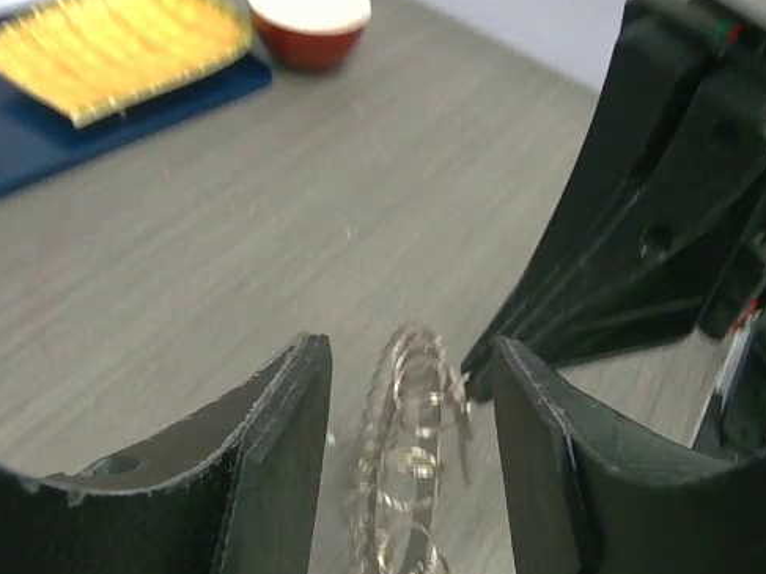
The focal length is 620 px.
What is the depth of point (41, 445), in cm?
33.3
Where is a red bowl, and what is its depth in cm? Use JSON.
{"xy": [309, 10], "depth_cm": 61.6}
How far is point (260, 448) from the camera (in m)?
0.085
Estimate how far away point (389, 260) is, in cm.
46.9
